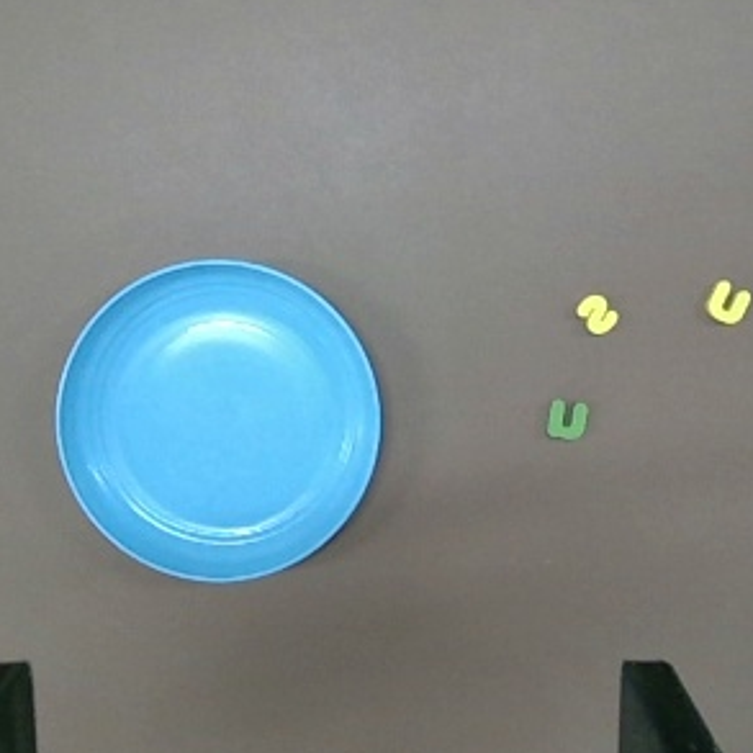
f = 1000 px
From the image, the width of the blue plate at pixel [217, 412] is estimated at 0.197 meters.
